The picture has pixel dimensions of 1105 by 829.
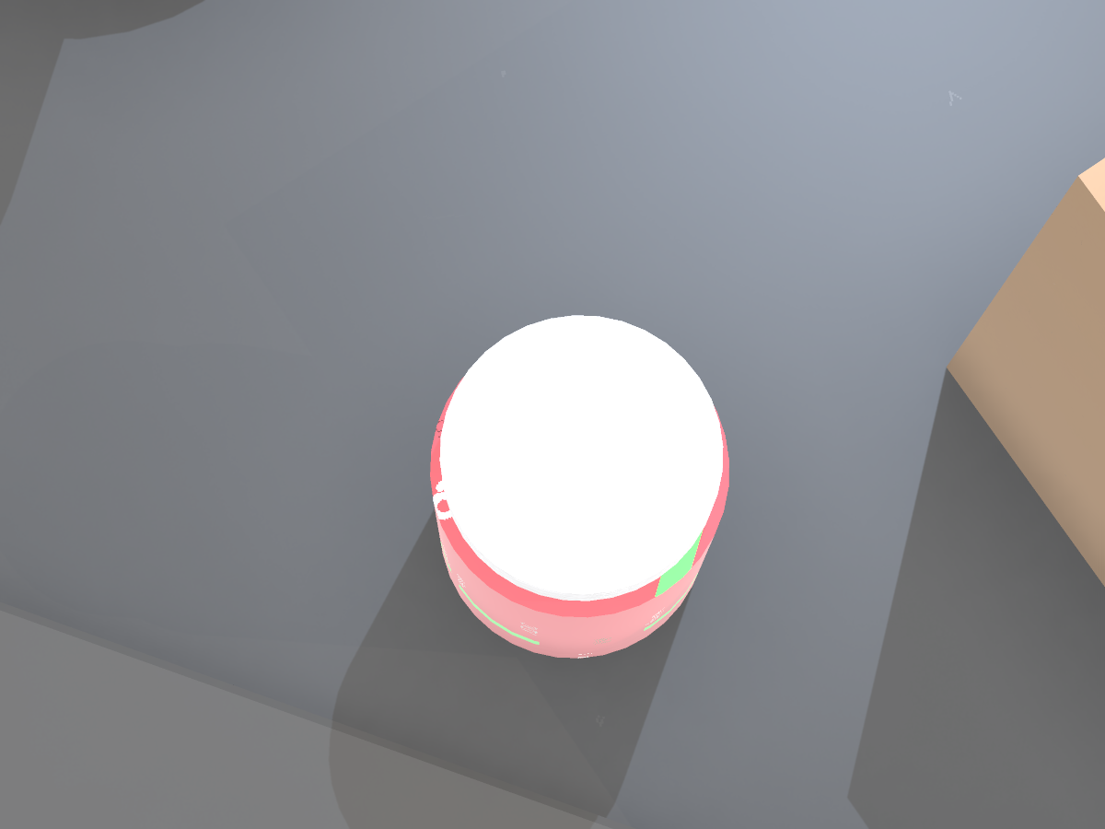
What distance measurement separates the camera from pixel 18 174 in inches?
28.08

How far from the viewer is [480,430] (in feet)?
1.956

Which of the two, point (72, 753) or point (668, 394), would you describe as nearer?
point (668, 394)

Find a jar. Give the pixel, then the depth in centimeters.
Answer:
[577, 484], 59.4 centimeters

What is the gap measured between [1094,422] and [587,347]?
116 millimetres

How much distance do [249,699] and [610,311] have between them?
0.433ft

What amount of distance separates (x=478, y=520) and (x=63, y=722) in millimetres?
140

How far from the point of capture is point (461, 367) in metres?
0.705

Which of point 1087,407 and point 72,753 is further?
point 72,753

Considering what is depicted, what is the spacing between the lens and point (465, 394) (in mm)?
598

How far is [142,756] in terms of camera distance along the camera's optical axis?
673 millimetres

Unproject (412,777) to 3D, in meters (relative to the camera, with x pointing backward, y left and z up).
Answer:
(-0.672, 0.033, -0.086)

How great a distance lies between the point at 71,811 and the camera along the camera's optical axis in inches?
26.38

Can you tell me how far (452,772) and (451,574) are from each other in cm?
4.7

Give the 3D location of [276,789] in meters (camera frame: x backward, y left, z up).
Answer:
(-0.672, 0.066, -0.089)

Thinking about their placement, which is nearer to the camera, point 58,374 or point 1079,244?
point 1079,244

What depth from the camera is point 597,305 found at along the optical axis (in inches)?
27.88

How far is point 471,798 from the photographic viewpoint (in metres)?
0.672
